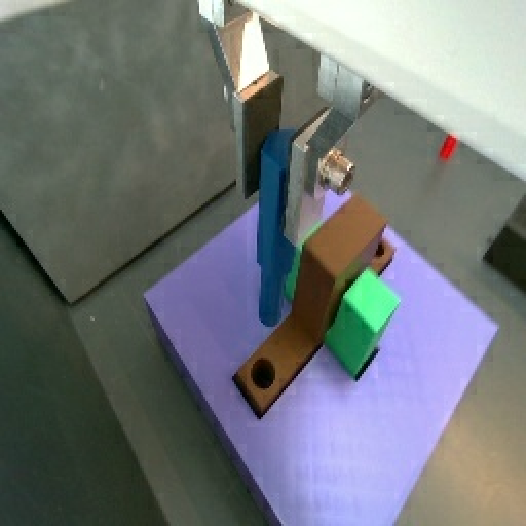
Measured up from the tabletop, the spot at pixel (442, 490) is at 0.0 centimetres.
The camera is 29.7 centimetres above the tabletop.
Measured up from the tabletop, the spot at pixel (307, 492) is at 5.3 centimetres.
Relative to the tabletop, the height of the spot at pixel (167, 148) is 5.6 centimetres.
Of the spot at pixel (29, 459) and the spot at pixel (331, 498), the spot at pixel (331, 498) is lower.
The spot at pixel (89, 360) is 0.0 centimetres above the tabletop.
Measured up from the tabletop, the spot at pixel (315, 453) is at 5.3 centimetres.
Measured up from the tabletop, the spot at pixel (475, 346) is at 5.3 centimetres.
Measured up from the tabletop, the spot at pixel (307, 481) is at 5.3 centimetres.
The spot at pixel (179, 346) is 5.3 centimetres above the tabletop.
